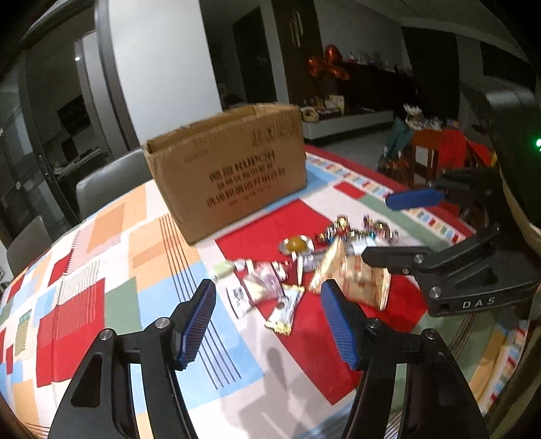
**Question:** Which sits in front relative to the camera, the gold bag seen at [351, 273] or pixel [151, 137]?
**Answer:** the gold bag seen at [351, 273]

**Question:** Which sits in front relative to the camera, the patchwork tablecloth seen at [101, 269] or pixel [195, 322]?
**Answer:** pixel [195, 322]

**Question:** Which sits in front relative to the camera, pixel [243, 63] or the open cardboard box seen at [233, 162]?
**Answer:** the open cardboard box seen at [233, 162]

**Question:** Which sits in front relative to the camera, pixel [228, 379] or pixel [394, 157]?
**Answer:** pixel [228, 379]

**Question:** Which sits in front relative to the camera, pixel [221, 111] or pixel [345, 75]?
**Answer:** pixel [221, 111]

**Question:** How far do you reckon the patchwork tablecloth seen at [101, 269] is from the gold bag seen at [351, 273]?
**Answer:** 413 millimeters

